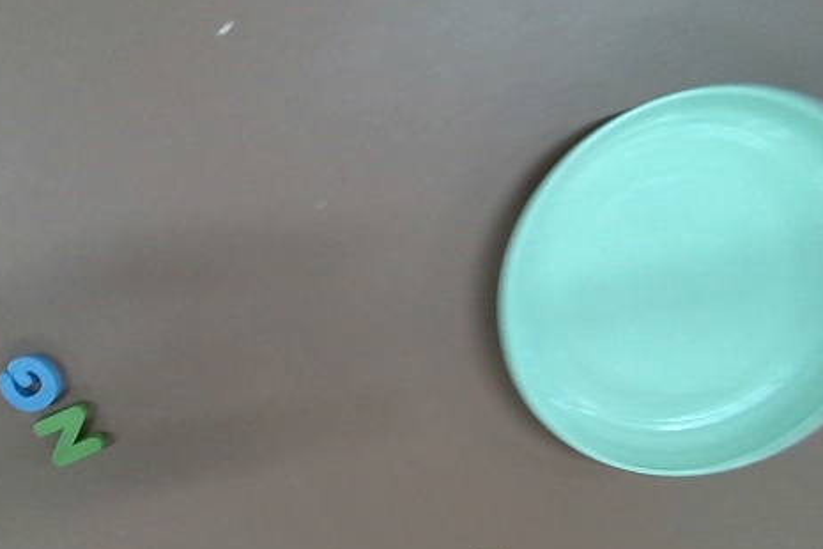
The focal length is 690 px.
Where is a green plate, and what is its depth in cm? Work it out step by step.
Position in the image: (689, 293)
Opposite edges: (689, 91), (689, 473)
Size in the image = 473 - 91 = 382 px
Physical size ≈ 19.5 cm
Distance from the camera = focal length · physical size / size in the image = 690 · 19.5 / 382 = 35.2 cm
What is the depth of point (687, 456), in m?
0.365
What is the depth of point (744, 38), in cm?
32.8
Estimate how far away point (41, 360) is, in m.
0.369
